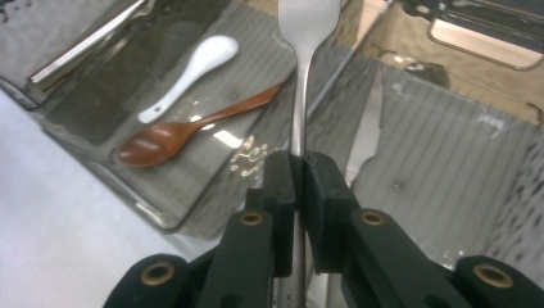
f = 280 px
If I flick the wooden spoon located at (150, 148) sideways toward whichever left-or-right border of the image is farthest, does it go right or left?
=> Right
Should the camera pan left to bring the wooden spoon located at (150, 148) to the centre of the shot?
=> Yes
